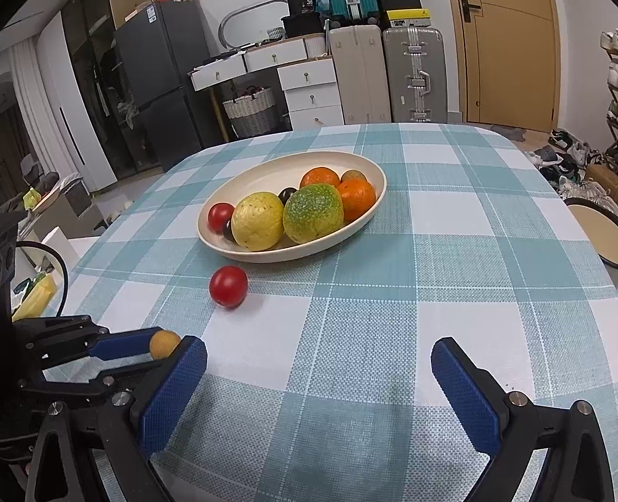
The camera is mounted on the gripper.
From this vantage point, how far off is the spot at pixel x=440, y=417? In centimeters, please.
around 11.2 centimeters
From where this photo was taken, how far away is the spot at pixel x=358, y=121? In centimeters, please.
around 156.0 centimeters
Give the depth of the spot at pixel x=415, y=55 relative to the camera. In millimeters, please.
around 1153 millimeters
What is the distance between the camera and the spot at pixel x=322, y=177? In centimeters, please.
around 25.6 centimeters
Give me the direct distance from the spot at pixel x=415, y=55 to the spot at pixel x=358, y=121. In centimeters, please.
around 56.8 centimeters
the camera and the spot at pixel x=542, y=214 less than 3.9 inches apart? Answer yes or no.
no
